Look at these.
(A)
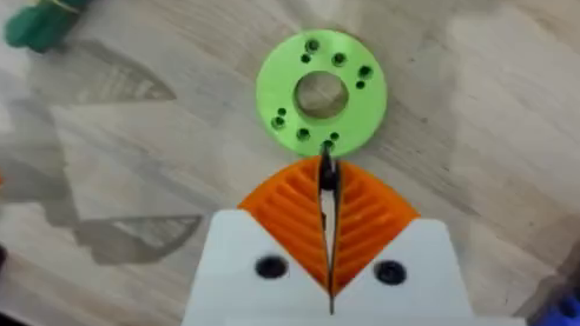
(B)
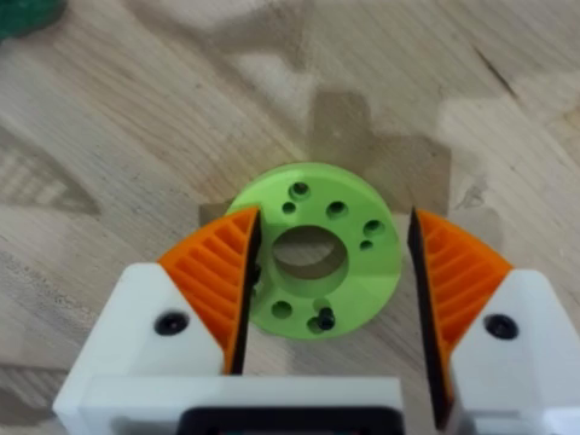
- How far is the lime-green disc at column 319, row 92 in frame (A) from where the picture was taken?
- 30.7 cm, roughly.
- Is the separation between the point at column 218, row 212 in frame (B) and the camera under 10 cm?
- No
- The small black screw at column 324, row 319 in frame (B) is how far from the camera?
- Approximately 21.5 cm.
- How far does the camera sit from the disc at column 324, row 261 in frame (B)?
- Roughly 22.8 cm.
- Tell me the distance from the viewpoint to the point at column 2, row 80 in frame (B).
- I'd say 20.7 cm.
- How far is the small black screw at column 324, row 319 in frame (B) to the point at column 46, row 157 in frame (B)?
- About 15.2 cm apart.
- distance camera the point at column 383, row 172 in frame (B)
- About 21.2 cm.
